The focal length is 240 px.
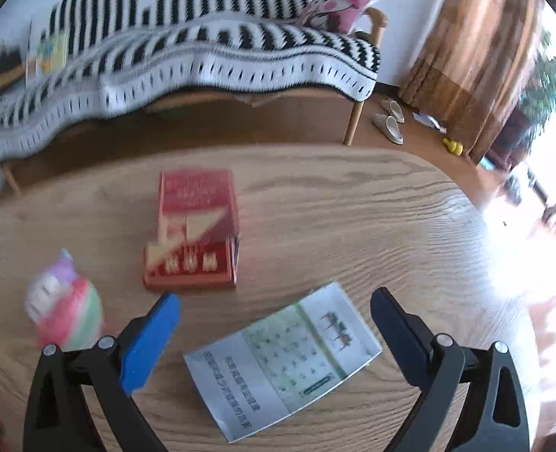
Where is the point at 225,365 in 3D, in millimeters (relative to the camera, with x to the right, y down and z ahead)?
(-26, 69, 100)

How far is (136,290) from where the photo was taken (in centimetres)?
12.9

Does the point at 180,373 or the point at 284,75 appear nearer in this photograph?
the point at 180,373

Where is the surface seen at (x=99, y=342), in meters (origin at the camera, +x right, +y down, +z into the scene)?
(-0.066, 0.043, 0.060)

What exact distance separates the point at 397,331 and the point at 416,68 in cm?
201.7

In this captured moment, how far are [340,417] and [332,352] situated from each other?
0.149 ft

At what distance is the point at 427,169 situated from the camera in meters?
0.24

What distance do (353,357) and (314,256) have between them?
2.87 inches

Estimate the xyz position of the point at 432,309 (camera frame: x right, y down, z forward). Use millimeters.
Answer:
(118, 63, 142)

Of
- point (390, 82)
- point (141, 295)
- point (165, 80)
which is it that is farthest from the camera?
point (390, 82)

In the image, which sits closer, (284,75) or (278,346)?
(278,346)

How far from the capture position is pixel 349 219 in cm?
18.1

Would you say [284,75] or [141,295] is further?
[284,75]

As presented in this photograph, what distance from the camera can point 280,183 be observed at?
0.636ft

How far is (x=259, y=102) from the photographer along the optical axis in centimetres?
115.8

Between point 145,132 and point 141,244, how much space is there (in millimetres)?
1071

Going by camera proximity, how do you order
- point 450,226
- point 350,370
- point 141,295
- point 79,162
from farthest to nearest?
point 79,162
point 450,226
point 141,295
point 350,370

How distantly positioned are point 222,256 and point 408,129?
5.117ft

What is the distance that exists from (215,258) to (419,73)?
1.99 m

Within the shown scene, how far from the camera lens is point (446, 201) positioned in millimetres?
216

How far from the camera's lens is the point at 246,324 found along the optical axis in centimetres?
12.7

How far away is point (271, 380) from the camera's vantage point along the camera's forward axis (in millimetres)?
98

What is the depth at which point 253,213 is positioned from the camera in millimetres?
173
